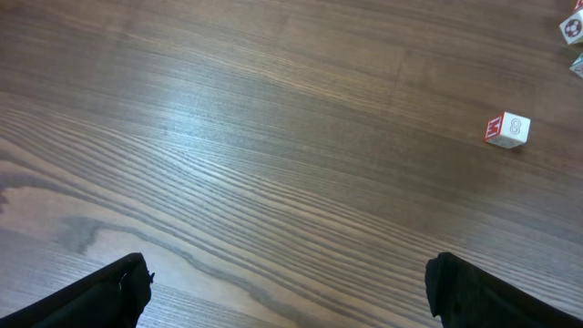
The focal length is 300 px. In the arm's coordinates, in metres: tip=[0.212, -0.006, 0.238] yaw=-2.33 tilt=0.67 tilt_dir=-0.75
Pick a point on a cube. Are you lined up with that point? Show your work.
Cube: at (508, 126)
Where the gripper would land if lowered straight down: (292, 240)
Error right in the image ~ 0.245 m
Error up in the image ~ 0.128 m
Image right, in the arm's axes = (cos(yaw), sin(yaw)) = (cos(-2.33), sin(-2.33)) = (-0.688, -0.725)
Image up, in the arm's axes = (-sin(yaw), cos(yaw)) = (0.725, -0.688)
Move = error right * image right + error up * image up = 0.245 * (-0.688, -0.725) + 0.128 * (0.725, -0.688) = (-0.076, -0.266) m
Goal = tip + move = (0.212, -0.006) + (-0.076, -0.266) = (0.136, -0.272) m
Distance to move = sqrt((-0.076)**2 + (-0.266)**2) = 0.277 m
Lined up (within 0.02 m)? 0.277 >= 0.02, so no
